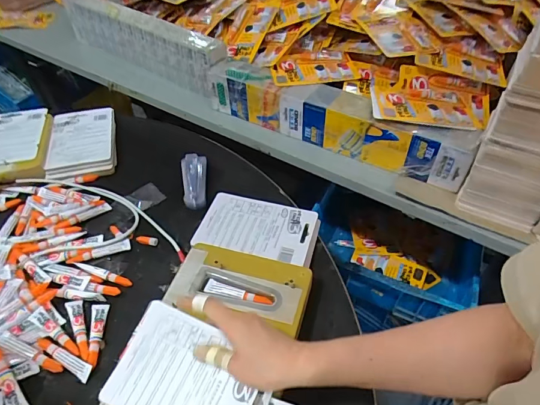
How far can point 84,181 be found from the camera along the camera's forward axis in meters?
0.701

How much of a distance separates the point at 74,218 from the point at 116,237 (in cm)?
8.4

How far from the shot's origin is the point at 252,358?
35.0cm

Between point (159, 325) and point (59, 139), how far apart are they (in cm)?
51.3

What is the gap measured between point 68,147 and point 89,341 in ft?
1.371

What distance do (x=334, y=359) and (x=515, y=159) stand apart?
415 mm

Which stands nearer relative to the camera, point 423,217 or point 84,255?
point 84,255

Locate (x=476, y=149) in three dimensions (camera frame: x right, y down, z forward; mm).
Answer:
(317, -80, 578)

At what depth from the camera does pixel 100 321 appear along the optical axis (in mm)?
497

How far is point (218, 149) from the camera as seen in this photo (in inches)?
30.56

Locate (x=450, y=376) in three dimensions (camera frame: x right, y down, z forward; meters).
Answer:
(0.160, 0.154, 0.334)

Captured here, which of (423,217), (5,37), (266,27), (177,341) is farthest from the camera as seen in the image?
(5,37)

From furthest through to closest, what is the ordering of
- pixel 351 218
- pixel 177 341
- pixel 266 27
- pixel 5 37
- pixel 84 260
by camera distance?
pixel 5 37 → pixel 351 218 → pixel 266 27 → pixel 84 260 → pixel 177 341

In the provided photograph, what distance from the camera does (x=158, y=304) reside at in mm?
436

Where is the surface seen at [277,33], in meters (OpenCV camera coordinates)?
(0.017, -0.394, 0.890)

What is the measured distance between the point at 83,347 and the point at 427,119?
2.049 ft

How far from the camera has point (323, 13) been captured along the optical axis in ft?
2.921

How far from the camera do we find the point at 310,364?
1.137 ft

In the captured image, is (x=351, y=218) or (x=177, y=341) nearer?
(x=177, y=341)

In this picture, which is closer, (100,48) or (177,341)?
(177,341)

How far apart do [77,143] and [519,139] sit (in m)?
0.759

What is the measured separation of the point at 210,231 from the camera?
1.888 ft

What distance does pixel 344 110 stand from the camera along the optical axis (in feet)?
2.302
